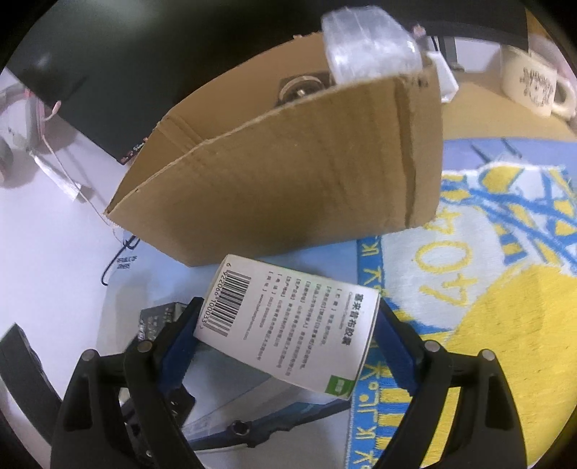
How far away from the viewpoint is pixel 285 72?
0.169 metres

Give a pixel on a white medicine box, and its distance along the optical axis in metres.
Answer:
[288, 324], 0.086 metres

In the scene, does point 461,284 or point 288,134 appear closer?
point 288,134

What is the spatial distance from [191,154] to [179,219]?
61mm

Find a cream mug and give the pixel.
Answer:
(533, 86)

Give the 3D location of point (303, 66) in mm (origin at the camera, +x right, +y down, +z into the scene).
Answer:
(15, -163, 162)

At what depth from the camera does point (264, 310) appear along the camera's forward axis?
91 mm

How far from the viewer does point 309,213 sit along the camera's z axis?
0.388ft

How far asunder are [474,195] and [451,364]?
0.429 ft

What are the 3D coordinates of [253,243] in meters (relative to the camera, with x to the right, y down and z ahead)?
(-0.024, 0.002, 0.155)

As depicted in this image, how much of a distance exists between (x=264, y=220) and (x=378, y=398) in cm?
12.6

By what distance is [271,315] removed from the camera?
8.9 centimetres

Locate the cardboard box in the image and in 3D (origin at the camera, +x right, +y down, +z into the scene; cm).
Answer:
[288,173], at (0.0, -2.9, 9.2)

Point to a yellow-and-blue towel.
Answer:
[486,307]

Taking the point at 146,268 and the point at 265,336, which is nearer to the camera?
the point at 265,336

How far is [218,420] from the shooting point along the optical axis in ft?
0.414

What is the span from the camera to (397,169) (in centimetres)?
8.3

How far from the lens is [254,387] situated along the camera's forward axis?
5.19 inches

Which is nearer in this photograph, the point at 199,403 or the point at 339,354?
the point at 339,354

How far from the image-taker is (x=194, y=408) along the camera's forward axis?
0.138 meters

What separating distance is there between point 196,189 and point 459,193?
0.177 metres
